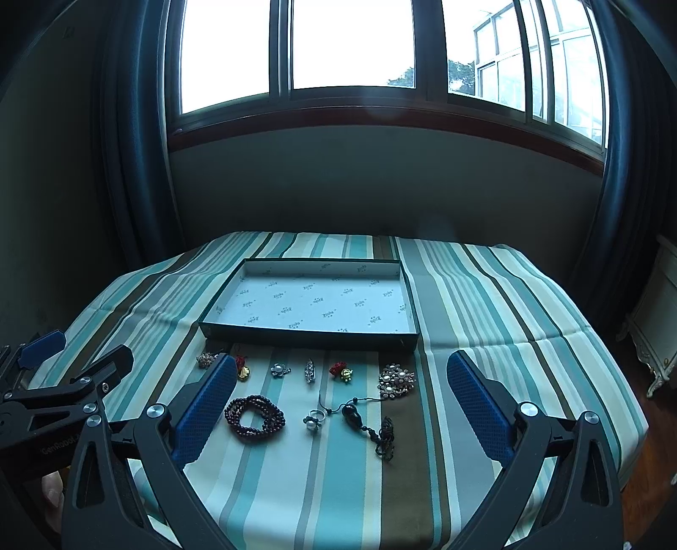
(1) Estimate depth: the big brooch at (x=396, y=380). Measure in inches. Roughly is fine.
Solution: 12
(2) Depth reading at the corded pendant at (x=353, y=413) (inches)? Roughly is fine.
Solution: 10
(3) Say the depth of the tray at (x=308, y=304). Measure in inches. Roughly is fine.
Solution: 18
(4) Quick one: depth of the striped cloth at (x=486, y=296) (inches)? Roughly is fine.
Solution: 18
